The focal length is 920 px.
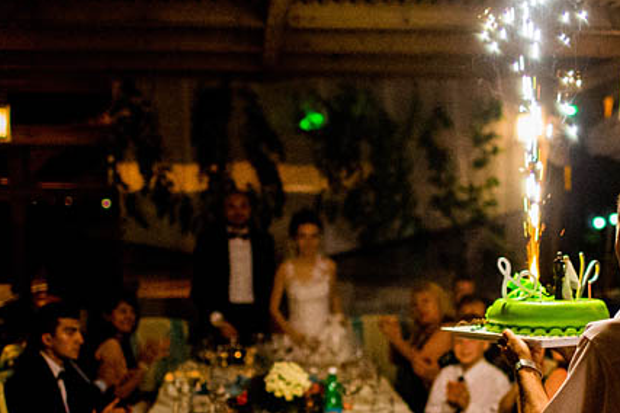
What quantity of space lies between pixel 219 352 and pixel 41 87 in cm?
424

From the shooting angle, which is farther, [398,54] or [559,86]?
[398,54]

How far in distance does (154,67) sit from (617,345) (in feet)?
19.9

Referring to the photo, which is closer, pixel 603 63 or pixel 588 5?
pixel 588 5

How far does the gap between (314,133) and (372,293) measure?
1.56 metres

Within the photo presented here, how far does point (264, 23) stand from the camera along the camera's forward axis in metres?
5.85

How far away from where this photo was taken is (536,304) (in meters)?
2.49

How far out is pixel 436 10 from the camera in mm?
5922

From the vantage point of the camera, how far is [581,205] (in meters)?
8.52

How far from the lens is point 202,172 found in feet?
27.6

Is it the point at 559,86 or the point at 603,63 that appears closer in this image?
the point at 559,86

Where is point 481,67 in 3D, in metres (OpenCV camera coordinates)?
(0.67, -0.54, 3.59)

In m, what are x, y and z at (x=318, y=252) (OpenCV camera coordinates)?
(0.08, 0.39, 7.70)

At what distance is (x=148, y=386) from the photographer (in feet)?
23.0

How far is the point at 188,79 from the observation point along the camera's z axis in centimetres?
831

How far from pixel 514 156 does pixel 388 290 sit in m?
1.73

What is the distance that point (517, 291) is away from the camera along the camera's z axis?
2.65m

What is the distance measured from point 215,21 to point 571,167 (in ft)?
11.8

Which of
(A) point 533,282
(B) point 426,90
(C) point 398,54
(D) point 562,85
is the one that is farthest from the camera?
(B) point 426,90

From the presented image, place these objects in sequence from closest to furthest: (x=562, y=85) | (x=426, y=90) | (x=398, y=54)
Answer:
(x=562, y=85), (x=398, y=54), (x=426, y=90)

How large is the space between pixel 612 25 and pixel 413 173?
9.92 feet

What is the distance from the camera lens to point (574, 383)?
198 centimetres

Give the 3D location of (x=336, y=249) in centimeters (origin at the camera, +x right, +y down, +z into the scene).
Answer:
(25, 40, 853)
